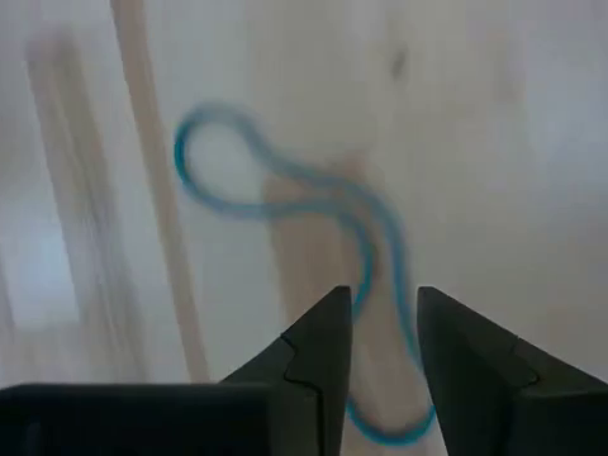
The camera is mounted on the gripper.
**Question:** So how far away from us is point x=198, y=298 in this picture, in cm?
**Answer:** 16.3 cm

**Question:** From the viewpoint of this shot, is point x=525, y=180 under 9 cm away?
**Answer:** No

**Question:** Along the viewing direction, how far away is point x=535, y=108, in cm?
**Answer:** 12.3 cm

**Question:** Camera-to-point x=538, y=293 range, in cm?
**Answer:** 12.4 cm

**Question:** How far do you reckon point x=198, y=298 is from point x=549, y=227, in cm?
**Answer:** 12.7 cm

